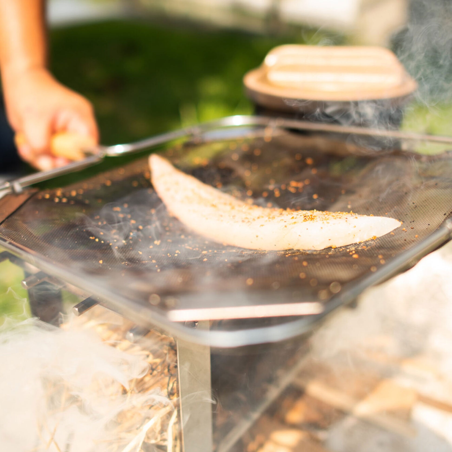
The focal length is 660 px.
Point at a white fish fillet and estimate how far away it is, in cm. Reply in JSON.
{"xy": [257, 219], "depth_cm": 43.7}
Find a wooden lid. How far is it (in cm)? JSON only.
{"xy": [330, 74], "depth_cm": 58.3}
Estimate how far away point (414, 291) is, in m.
0.594
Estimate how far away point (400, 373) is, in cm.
55.5
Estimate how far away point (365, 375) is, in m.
0.548
